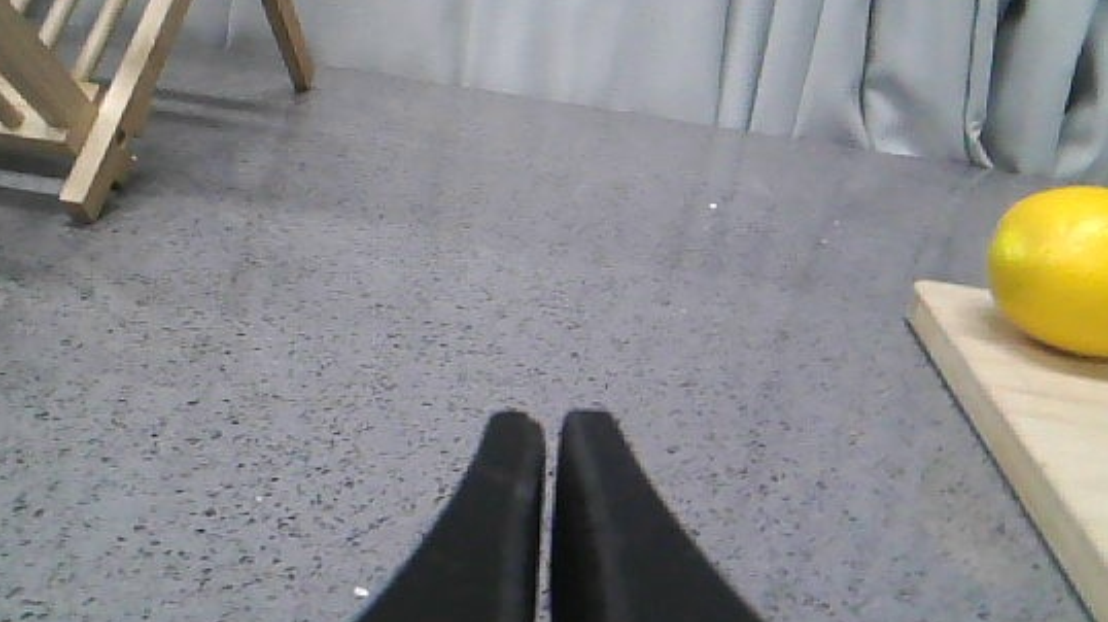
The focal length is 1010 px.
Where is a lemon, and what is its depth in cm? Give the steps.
Location: (1098, 272)
Opposite edges: (1099, 188), (1099, 355)
Span in pixels = 355 − 188 = 167 px
Actual span ≈ 6.2 cm
Distance = focal length × actual span / span in pixels = 1010 × 6.2 / 167 = 37.5 cm
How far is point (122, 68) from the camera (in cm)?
43.9
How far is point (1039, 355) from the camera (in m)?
0.39
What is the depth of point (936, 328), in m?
0.41
